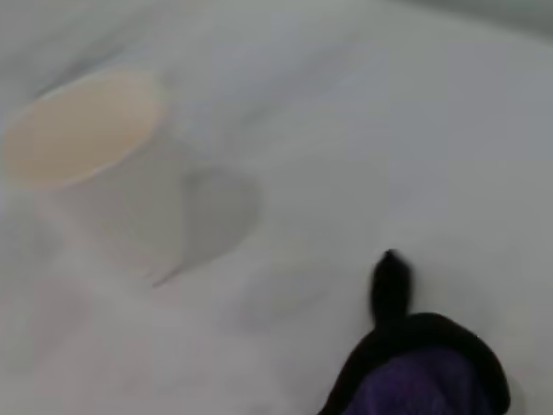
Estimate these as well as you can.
The estimated depth of the table seen at column 417, row 149 from the camera is 11.3 in.
Between the surface at column 188, row 112 and the surface at column 455, row 272, the one that comes first in depth is the surface at column 455, row 272.
In this photo, of the surface at column 276, row 78 and the surface at column 134, row 30, the more distant one is the surface at column 134, row 30.
Between the surface at column 27, row 324 and the surface at column 475, row 72, the object deeper in the scene is the surface at column 475, row 72.
